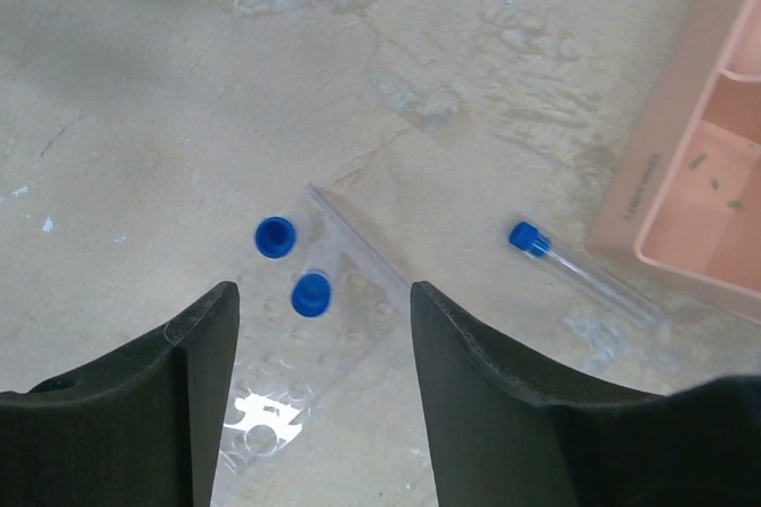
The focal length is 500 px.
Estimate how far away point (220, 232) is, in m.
0.25
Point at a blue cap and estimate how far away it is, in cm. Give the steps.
Pixel: (312, 290)
Edges: (311, 273), (311, 316)
Span in pixels = 316 − 273 = 43 px
Real span ≈ 1.4 cm
Distance = focal length × real span / span in pixels = 500 × 1.4 / 43 = 16.3 cm
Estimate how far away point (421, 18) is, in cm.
24.0
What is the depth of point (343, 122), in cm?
24.3
